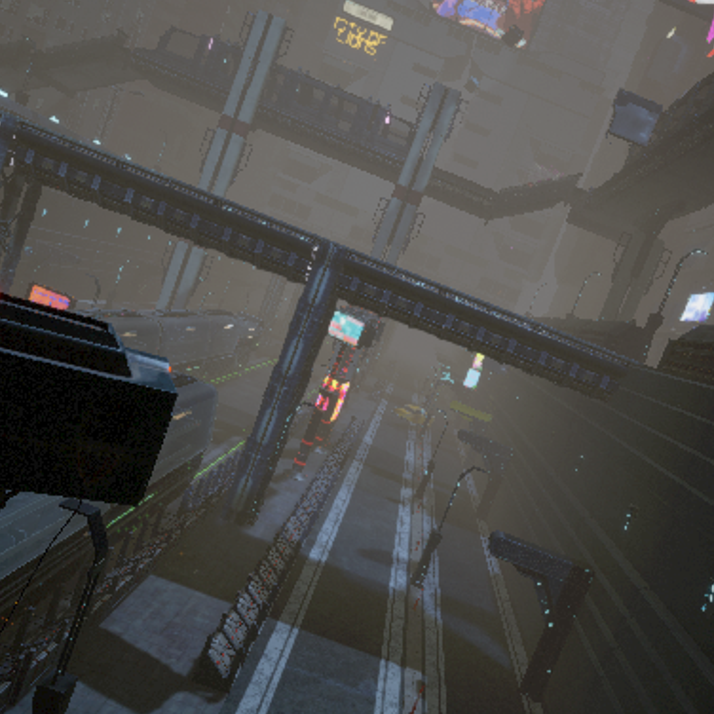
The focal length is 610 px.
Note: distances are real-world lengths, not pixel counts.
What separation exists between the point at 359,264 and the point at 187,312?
20.8 m

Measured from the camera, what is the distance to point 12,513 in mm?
14242

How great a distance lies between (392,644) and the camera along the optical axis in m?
20.5

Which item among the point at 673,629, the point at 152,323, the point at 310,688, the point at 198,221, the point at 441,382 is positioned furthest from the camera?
the point at 441,382

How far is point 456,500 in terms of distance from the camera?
39.9 m

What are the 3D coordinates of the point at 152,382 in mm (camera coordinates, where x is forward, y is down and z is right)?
(6255, 260, -1955)

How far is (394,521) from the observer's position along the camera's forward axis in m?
32.1

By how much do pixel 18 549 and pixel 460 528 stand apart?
24.6 m

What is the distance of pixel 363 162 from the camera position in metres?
49.1

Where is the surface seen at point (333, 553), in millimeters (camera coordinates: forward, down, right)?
(25861, 8349, -845)

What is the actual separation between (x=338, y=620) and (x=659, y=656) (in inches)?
422

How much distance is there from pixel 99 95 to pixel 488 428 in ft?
205

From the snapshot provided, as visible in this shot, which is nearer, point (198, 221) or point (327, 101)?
point (198, 221)

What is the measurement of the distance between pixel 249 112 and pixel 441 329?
31042 mm

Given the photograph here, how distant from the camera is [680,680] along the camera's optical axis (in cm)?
1285

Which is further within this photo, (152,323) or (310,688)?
(152,323)

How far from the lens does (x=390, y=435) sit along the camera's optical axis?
51.8 meters

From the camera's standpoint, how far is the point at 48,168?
2522cm

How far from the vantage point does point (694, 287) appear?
5686cm

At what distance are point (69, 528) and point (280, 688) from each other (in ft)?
24.9

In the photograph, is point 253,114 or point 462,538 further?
point 253,114

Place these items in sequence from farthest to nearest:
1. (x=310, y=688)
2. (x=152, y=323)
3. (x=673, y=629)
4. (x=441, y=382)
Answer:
1. (x=441, y=382)
2. (x=152, y=323)
3. (x=310, y=688)
4. (x=673, y=629)

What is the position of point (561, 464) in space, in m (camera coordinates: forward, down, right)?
(27.66, 5.09, 9.76)
